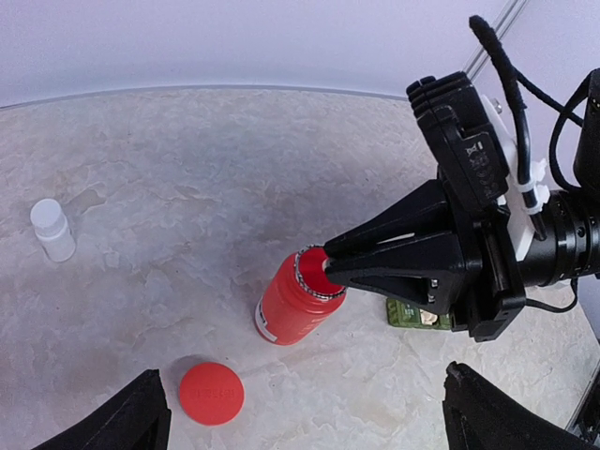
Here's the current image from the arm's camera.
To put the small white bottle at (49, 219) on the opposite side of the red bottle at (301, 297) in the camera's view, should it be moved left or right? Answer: right
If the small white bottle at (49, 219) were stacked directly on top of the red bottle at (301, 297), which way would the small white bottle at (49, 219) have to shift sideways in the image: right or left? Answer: right
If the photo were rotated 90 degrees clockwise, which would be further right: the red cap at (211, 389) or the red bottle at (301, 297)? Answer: the red bottle
